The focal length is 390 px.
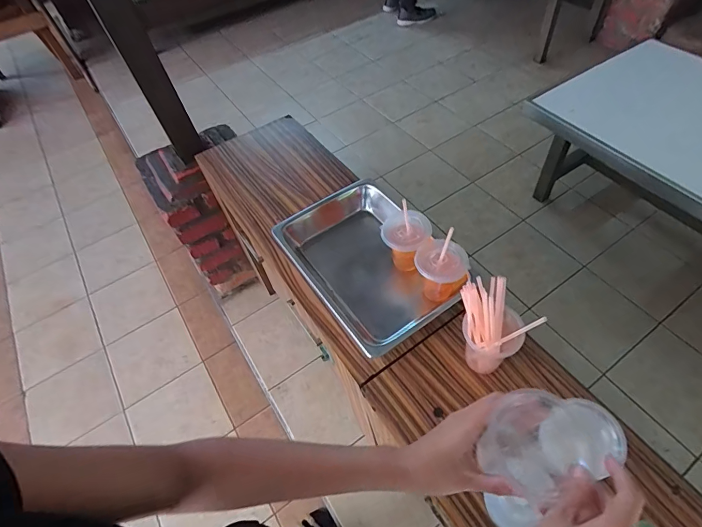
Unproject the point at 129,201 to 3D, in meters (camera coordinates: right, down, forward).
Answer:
(-0.977, -0.275, 1.811)

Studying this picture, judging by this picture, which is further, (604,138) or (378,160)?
(378,160)

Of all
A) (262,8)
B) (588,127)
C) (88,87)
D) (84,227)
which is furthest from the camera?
(262,8)

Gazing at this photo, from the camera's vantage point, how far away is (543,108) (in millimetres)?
1325

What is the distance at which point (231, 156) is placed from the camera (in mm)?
1039

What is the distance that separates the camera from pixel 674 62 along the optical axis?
50.26 inches

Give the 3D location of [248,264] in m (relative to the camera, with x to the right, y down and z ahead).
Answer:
(-0.369, 0.003, 1.462)

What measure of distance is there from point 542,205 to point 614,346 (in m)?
0.63

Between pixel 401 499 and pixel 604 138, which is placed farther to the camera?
pixel 604 138

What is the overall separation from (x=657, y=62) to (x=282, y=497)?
1.70 meters

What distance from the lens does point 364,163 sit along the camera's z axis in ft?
6.00

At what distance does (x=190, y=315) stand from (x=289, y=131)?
2.838ft

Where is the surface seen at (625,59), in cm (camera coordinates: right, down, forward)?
(94.9, -70.4, 130.4)

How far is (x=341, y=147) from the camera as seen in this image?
6.144 ft

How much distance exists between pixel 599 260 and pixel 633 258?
12.2 cm

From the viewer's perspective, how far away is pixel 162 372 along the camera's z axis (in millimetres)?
1448

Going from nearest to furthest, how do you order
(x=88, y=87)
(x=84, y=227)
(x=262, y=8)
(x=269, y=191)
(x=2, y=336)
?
(x=269, y=191) < (x=2, y=336) < (x=84, y=227) < (x=88, y=87) < (x=262, y=8)

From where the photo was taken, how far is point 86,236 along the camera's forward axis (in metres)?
1.73

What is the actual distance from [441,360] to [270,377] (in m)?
0.76

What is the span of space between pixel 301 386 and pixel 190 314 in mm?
570

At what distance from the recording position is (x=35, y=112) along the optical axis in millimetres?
2081

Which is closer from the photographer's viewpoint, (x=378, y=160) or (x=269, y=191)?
(x=269, y=191)

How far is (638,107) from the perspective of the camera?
1.34 m
